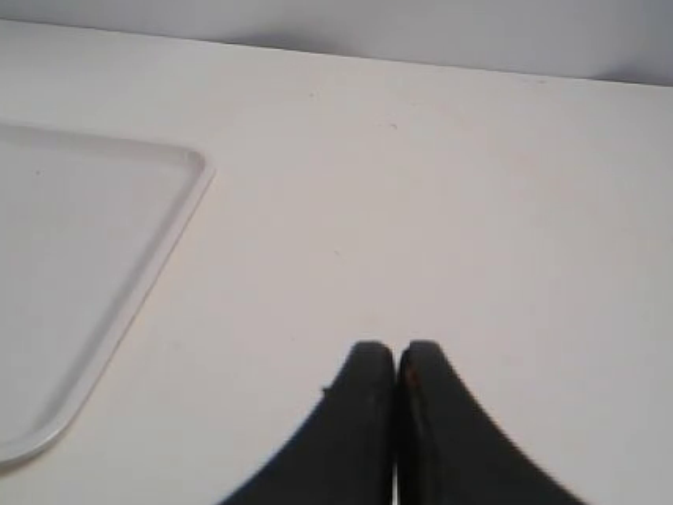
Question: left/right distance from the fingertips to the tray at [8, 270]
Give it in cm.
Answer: 19 cm to the left.

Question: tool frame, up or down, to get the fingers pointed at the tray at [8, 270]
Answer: Down.

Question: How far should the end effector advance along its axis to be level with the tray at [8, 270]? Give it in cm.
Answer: About 28 cm.

